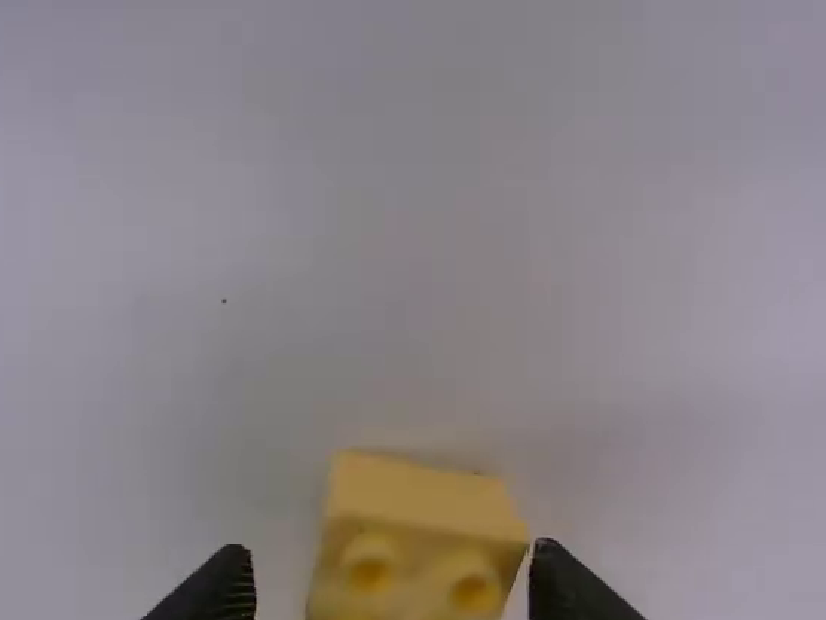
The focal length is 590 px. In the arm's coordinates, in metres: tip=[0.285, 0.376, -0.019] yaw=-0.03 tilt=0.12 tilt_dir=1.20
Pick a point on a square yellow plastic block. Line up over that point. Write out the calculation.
Square yellow plastic block: at (422, 550)
Going straight down, the gripper lands at: (390, 574)
Error right in the image ≈ 0.005 m
Error up in the image ≈ 0.010 m
Image right, in the arm's axes = (cos(yaw), sin(yaw)) = (cos(-0.03), sin(-0.03)) = (1.000, -0.030)
Image up, in the arm's axes = (-sin(yaw), cos(yaw)) = (0.030, 1.000)
Move = error right * image right + error up * image up = 0.005 * (1.000, -0.030) + 0.010 * (0.030, 1.000) = (0.005, 0.010) m
Goal = tip + move = (0.285, 0.376) + (0.005, 0.010) = (0.290, 0.386) m
Distance to move = sqrt(0.005^2 + 0.010^2) = 0.011 m
Already lined up (within 0.02 m)? 0.011 < 0.02, so yes
